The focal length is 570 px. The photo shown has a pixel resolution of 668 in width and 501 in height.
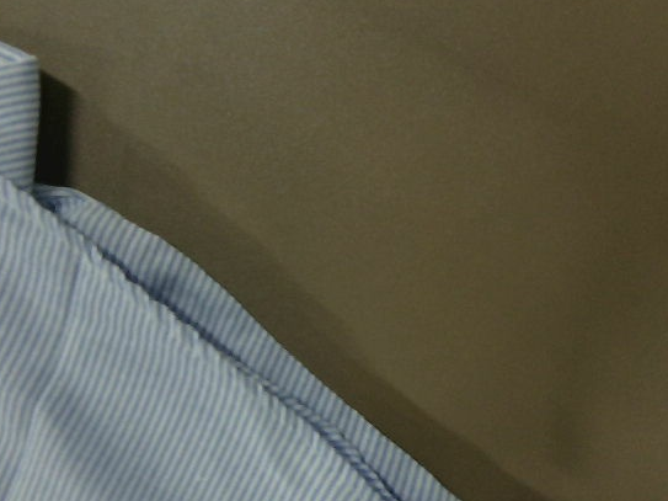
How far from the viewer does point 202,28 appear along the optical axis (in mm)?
166

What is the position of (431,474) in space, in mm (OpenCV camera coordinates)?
(28, 64, 162)

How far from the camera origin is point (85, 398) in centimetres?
16.6

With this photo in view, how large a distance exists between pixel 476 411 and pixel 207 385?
0.250 ft

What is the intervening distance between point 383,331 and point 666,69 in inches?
4.12

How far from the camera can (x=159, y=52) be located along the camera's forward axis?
168 mm

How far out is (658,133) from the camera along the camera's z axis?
0.150 m

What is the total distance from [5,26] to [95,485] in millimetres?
139

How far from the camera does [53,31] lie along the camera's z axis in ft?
0.567

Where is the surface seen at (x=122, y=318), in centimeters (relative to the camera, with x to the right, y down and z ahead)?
(-6.0, 1.9, 16.4)

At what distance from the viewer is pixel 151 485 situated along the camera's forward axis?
0.165 meters

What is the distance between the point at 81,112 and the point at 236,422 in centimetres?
10.2

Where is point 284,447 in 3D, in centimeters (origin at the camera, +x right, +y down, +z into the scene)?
(-1.4, 5.4, 15.8)

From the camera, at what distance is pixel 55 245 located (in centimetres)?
16.4

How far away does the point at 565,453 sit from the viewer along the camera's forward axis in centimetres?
15.7

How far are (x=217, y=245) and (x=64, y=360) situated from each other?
5.4 cm

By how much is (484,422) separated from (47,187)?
0.144 m

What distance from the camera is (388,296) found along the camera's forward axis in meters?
0.162
